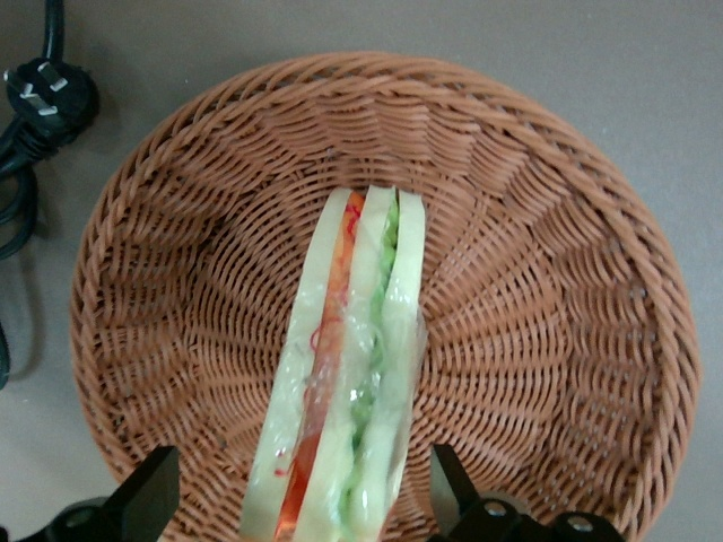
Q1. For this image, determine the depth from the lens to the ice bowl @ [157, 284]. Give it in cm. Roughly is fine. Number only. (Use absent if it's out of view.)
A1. absent

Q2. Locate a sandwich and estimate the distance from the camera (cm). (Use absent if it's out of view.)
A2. [347, 383], 15 cm

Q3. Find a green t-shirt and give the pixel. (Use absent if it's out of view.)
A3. absent

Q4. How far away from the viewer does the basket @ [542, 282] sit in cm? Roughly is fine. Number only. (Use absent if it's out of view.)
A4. 22

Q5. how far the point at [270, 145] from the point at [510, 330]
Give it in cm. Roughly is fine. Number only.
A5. 15

